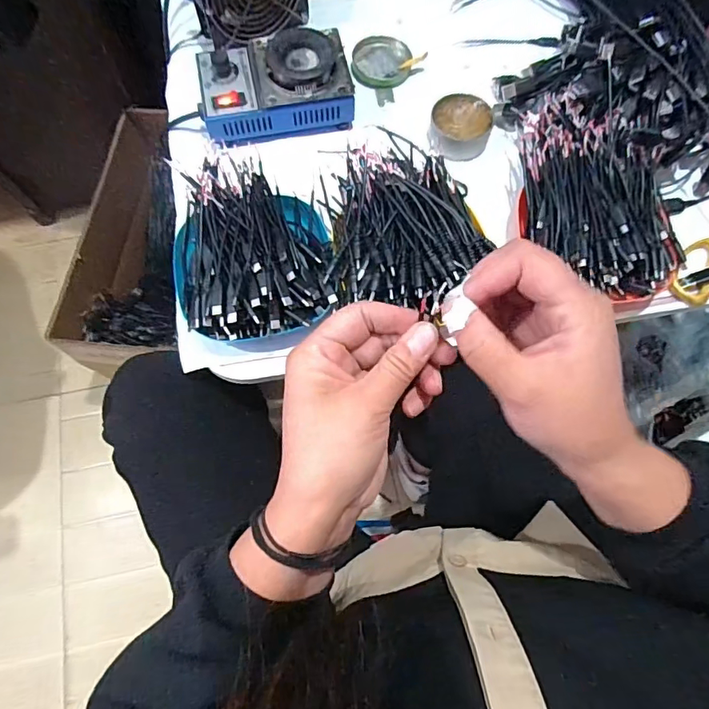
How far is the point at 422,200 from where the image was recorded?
421 millimetres

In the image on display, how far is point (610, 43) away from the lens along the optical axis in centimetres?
45.8

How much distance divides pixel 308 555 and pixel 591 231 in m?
0.34

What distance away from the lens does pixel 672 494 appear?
10.30 inches

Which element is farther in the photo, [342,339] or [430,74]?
[430,74]

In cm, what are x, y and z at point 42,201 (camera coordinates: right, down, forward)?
(-63.8, -31.4, 101.6)

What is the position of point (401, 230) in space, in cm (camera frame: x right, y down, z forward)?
(3.9, -10.3, 41.1)

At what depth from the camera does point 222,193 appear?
421mm

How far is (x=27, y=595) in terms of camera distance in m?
0.85

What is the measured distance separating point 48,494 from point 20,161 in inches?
23.76

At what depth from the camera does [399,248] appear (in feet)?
1.33

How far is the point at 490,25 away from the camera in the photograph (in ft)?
1.90

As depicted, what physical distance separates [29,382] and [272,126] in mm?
810

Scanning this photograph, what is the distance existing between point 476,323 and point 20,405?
104.7cm

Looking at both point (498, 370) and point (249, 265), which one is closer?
point (498, 370)

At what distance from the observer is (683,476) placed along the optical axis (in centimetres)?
26.7

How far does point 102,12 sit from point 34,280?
1.792 ft

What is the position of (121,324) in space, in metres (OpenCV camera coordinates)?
(-0.390, -0.050, 0.830)

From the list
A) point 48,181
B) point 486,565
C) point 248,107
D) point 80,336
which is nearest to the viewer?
point 486,565

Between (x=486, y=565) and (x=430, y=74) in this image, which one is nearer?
(x=486, y=565)

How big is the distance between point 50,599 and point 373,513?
1.854ft

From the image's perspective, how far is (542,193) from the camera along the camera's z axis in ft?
1.46

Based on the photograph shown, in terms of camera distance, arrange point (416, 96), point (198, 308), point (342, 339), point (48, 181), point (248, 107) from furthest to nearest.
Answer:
1. point (48, 181)
2. point (416, 96)
3. point (248, 107)
4. point (198, 308)
5. point (342, 339)
